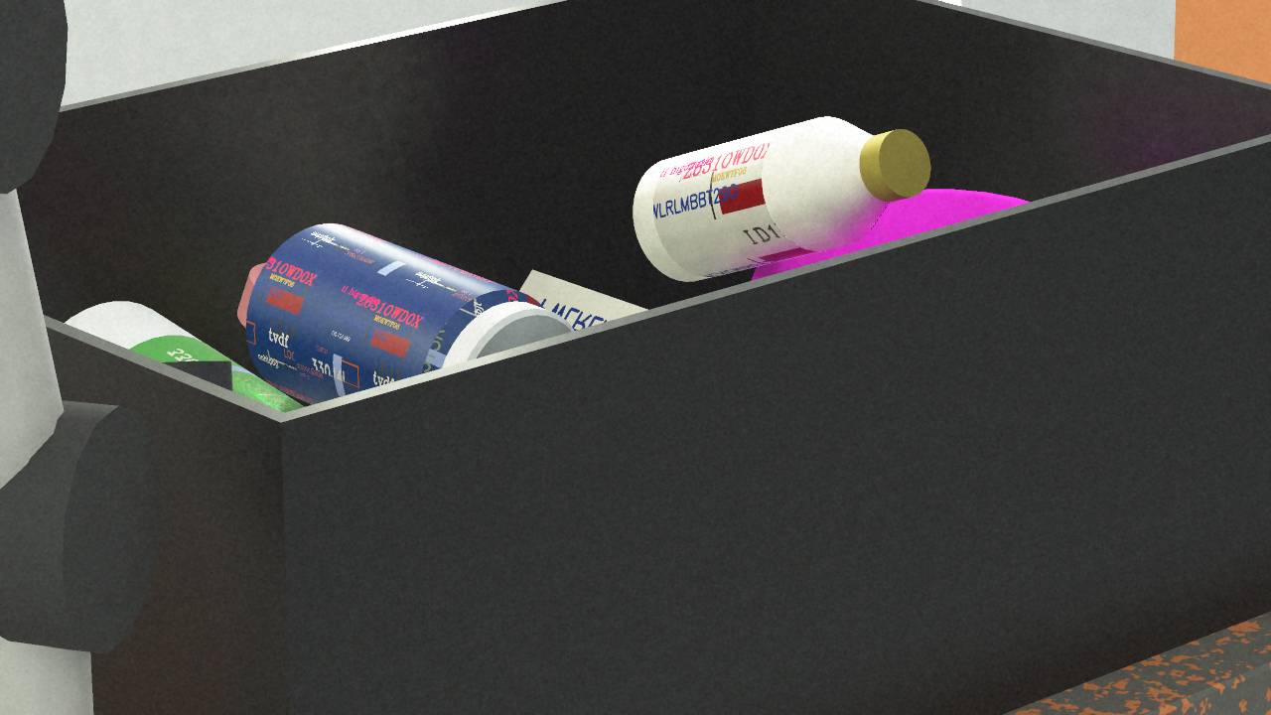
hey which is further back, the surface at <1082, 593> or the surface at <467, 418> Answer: surface at <1082, 593>
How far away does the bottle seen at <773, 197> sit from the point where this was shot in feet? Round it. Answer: 6
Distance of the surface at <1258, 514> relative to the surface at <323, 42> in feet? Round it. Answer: 13
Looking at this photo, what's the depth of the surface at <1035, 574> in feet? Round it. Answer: 6
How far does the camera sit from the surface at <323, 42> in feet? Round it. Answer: 19
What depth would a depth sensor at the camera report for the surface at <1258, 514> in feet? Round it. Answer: 6
